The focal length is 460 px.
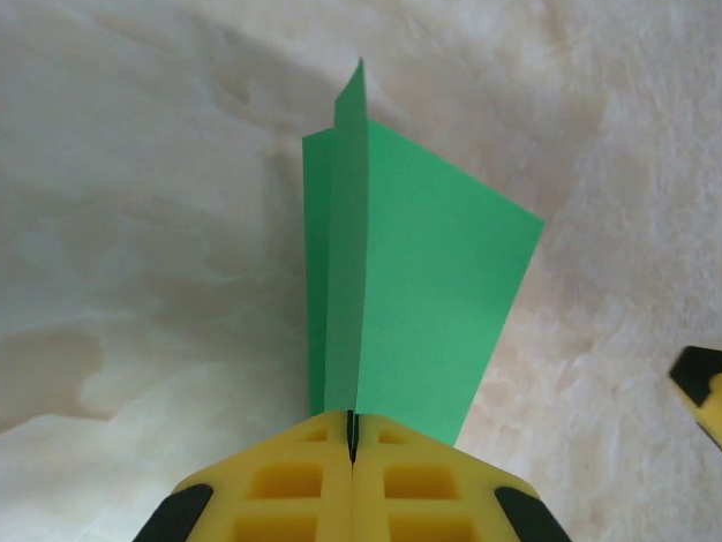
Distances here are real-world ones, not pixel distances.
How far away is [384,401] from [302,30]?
0.140 m

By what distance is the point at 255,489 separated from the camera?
0.068 meters

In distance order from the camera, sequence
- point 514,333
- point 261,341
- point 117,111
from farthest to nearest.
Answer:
1. point 514,333
2. point 261,341
3. point 117,111

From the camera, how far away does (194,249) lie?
14.6 centimetres

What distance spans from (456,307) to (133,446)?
0.343 ft

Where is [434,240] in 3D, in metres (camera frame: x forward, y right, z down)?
(0.121, 0.019, -0.008)

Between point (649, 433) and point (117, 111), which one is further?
point (649, 433)

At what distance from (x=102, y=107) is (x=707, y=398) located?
0.741ft

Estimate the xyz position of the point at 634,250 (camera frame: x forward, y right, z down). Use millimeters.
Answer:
(344, 206, -15)

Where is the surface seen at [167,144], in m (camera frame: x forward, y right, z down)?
(0.142, -0.061, -0.040)

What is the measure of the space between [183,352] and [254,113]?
0.085 meters

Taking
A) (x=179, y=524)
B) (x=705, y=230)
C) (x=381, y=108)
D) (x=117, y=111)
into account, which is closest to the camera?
(x=179, y=524)

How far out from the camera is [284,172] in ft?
0.546

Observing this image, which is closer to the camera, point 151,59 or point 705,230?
point 151,59

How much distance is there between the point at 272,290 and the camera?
6.39 inches

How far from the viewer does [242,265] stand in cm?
15.6

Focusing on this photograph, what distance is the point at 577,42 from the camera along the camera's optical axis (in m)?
0.300

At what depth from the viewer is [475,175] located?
232mm

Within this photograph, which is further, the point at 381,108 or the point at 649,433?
the point at 649,433

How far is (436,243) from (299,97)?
0.088m

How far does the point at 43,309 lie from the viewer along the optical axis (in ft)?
0.395

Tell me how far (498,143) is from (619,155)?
5.73 inches

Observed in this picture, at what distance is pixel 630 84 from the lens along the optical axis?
1.138ft
